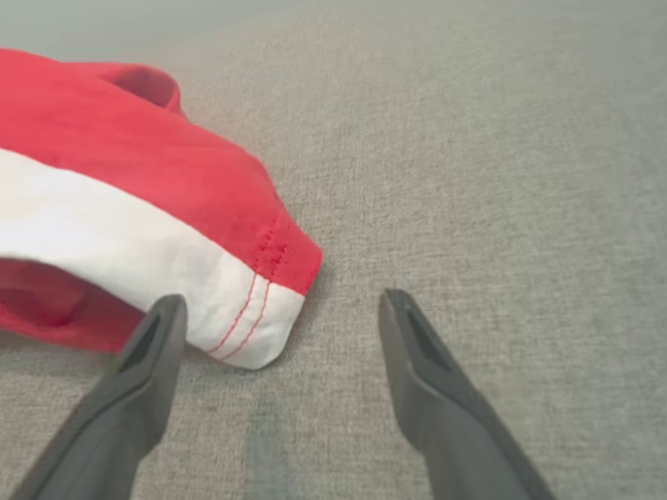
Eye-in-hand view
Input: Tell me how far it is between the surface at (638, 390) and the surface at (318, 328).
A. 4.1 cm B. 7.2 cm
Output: B
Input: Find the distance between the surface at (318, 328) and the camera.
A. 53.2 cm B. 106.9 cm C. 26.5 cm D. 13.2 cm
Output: D
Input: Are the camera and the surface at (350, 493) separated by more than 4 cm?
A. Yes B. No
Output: A
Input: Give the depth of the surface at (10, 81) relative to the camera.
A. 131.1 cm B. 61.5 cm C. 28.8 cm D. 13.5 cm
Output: D
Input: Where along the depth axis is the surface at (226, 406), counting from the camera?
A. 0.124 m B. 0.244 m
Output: A
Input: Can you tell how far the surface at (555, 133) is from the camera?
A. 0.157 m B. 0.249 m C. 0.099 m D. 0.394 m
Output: A
